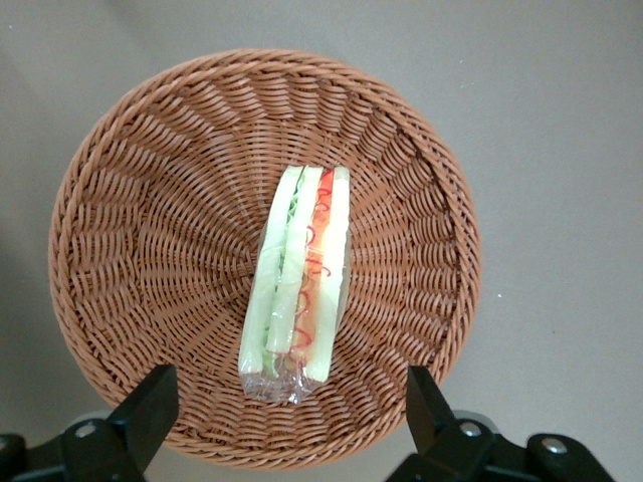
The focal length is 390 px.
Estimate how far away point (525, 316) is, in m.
0.337
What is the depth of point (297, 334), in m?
0.200
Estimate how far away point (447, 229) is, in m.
0.273
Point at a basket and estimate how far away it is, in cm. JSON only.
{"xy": [171, 181], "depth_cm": 29.5}
